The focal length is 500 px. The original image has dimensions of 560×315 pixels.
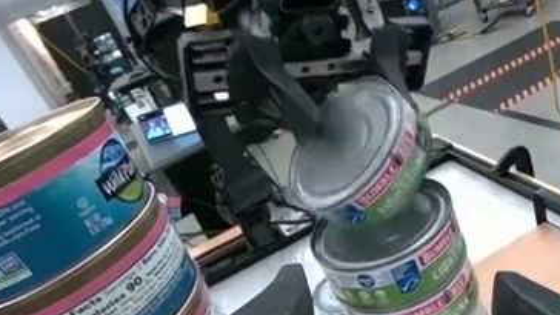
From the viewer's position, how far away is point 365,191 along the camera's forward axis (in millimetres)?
242

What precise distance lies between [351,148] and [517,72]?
12.107ft

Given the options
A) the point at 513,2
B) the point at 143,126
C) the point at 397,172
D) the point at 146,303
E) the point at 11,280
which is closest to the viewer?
the point at 11,280

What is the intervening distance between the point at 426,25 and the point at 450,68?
13.534 feet

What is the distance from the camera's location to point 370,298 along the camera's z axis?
0.26 m

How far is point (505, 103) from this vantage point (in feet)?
10.25

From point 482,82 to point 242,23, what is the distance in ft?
11.73

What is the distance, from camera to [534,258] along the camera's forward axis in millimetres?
369

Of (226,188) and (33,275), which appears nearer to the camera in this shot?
(33,275)

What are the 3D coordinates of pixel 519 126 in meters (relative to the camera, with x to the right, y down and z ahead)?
(1.407, -0.189, 2.773)

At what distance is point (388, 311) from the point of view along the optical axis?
0.26 meters

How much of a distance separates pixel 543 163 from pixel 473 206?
1.89m

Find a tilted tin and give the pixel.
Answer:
(360, 159)

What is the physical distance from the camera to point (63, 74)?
5.29m

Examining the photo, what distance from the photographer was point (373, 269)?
0.25 m

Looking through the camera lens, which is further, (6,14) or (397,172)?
(6,14)

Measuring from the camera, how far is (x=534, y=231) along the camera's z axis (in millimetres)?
397

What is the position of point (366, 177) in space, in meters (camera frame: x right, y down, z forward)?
(0.043, 0.010, 0.241)
